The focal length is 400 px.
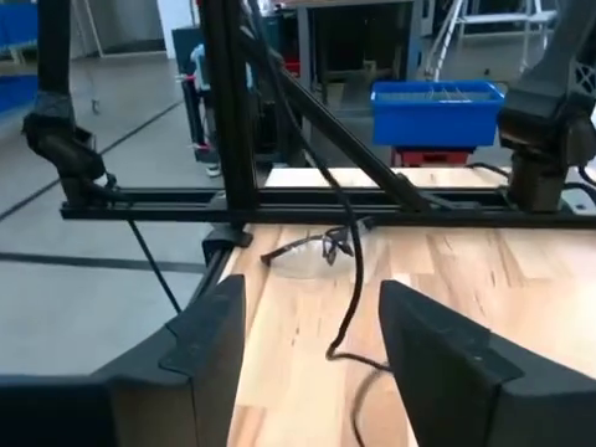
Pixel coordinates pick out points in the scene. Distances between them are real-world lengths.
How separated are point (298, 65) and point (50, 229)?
168.7 cm

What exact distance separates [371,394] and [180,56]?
2279 millimetres

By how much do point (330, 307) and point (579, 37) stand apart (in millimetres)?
360

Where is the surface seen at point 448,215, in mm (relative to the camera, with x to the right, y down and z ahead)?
(182, -10, 496)

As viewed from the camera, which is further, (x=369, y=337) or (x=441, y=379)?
(x=369, y=337)

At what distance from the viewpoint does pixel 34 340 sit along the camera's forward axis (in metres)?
1.382

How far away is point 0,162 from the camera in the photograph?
9.956ft

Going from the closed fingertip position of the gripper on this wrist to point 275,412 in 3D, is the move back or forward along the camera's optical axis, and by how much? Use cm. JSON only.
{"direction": "forward", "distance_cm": 18.4}

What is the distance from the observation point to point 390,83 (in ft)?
6.733

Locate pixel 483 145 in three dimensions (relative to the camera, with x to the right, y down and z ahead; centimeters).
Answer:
(81.8, -34.3, 181.9)

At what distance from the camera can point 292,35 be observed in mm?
2369

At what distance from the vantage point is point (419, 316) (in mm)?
83

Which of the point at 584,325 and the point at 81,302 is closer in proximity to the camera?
the point at 584,325

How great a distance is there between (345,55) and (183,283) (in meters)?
2.219

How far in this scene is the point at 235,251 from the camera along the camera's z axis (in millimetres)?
479

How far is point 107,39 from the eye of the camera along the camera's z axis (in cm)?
518.0

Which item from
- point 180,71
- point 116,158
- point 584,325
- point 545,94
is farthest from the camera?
point 116,158

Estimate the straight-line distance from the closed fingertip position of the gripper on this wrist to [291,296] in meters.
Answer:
0.302

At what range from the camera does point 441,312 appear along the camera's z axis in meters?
0.086

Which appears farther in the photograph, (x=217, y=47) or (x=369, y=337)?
(x=217, y=47)

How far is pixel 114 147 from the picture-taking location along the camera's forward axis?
312.3 centimetres

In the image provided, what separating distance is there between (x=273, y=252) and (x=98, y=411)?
0.416 meters

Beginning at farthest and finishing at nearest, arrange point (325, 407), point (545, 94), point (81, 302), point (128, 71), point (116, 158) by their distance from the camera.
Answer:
point (128, 71)
point (116, 158)
point (81, 302)
point (545, 94)
point (325, 407)

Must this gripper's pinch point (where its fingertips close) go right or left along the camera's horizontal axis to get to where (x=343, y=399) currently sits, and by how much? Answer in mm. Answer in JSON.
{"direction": "right", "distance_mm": 29}

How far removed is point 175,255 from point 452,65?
3.689m

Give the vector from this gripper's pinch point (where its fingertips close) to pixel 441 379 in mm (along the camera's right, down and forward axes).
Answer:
(22, 10, -34)

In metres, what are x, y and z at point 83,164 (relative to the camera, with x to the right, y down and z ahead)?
(-0.292, -0.080, 0.531)
